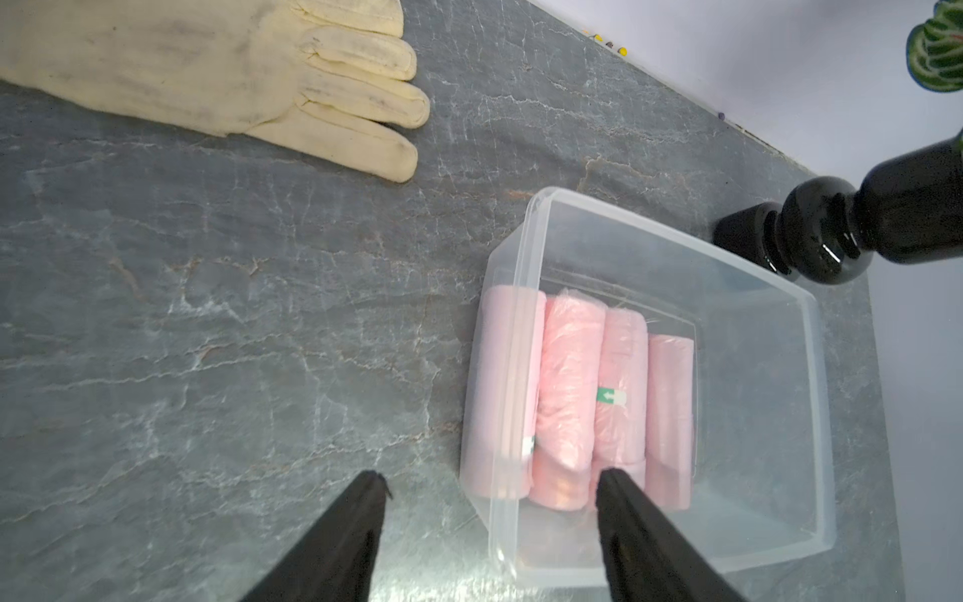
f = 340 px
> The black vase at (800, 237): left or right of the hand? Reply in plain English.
For alignment with the black vase at (800, 237), the direction of travel is right.
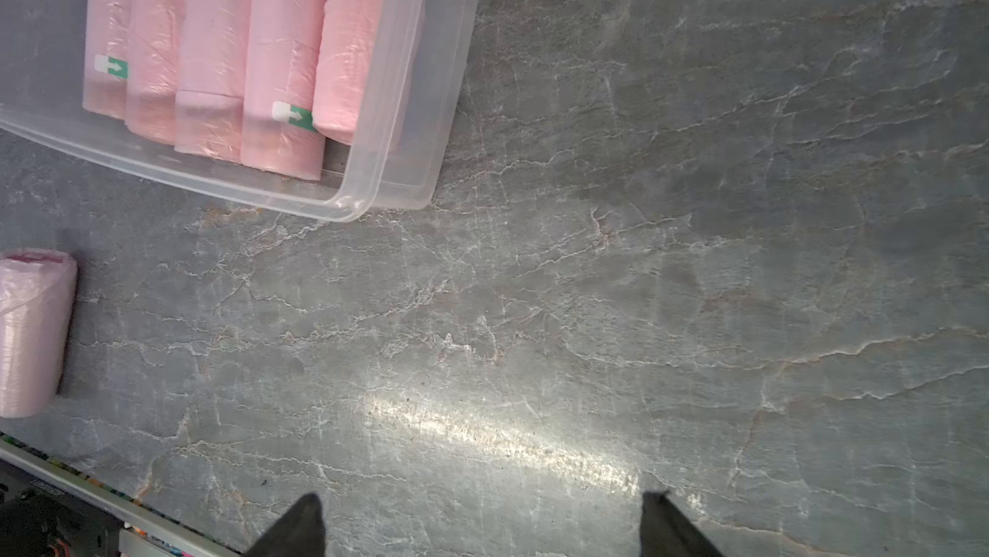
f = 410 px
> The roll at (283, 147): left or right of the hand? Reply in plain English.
For alignment with the roll at (283, 147), the direction of travel is left.
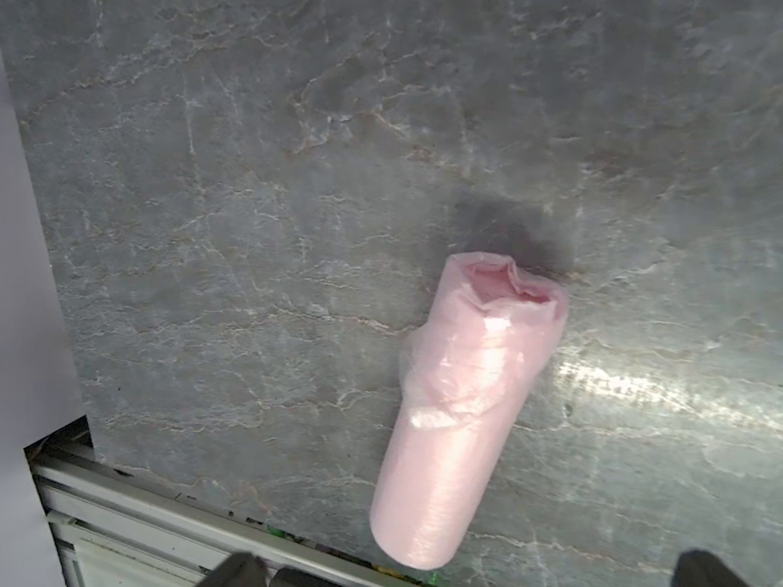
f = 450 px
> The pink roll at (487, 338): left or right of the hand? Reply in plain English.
For alignment with the pink roll at (487, 338), the direction of travel is right.
